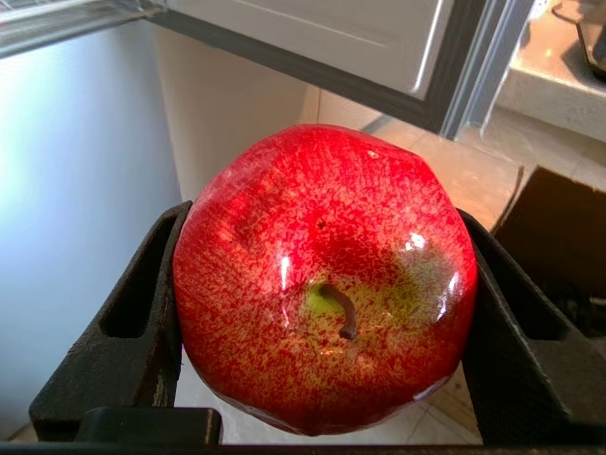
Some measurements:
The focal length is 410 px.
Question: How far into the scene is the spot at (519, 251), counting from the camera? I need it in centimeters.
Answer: 111.9 cm.

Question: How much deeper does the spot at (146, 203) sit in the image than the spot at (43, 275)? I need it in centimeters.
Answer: 11.2 cm.

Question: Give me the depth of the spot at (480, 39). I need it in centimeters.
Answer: 31.8 cm.

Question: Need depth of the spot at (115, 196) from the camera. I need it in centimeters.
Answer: 75.9 cm.

